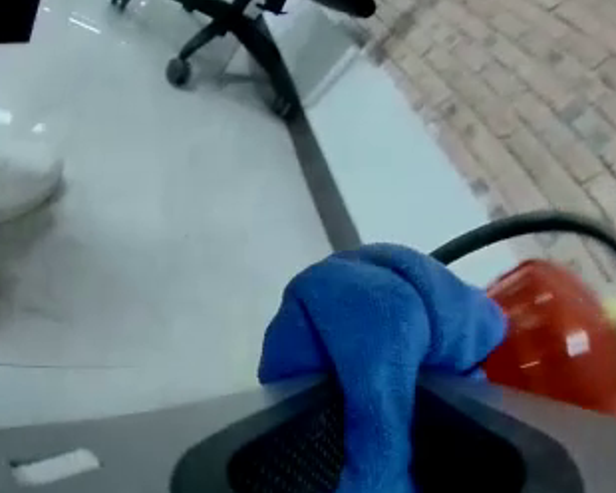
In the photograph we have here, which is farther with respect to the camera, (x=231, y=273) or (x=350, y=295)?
(x=231, y=273)

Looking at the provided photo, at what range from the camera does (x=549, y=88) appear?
397mm

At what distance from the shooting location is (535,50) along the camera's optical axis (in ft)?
1.364

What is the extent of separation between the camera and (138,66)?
0.629 metres

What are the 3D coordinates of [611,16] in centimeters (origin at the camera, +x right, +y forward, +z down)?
(55.5, 28.8, -45.0)

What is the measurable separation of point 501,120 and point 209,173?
593 mm

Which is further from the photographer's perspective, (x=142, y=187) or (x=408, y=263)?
(x=142, y=187)

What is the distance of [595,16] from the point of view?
0.314 metres

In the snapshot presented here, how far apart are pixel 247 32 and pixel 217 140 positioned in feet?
1.507

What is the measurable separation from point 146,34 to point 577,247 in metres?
1.137

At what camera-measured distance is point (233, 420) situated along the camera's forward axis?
7.2 cm

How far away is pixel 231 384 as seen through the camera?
0.392 m

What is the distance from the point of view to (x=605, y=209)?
323mm

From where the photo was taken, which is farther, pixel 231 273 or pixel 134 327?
pixel 231 273

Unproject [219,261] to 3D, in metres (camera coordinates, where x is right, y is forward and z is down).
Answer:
(-0.144, 0.500, 0.025)

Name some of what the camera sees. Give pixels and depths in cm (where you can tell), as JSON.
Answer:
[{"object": "cloth", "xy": [364, 394], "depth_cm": 8.9}, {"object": "extinguisher", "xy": [563, 332]}]

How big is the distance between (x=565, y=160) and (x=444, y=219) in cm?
25.2

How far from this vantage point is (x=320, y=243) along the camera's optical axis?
68.8 centimetres
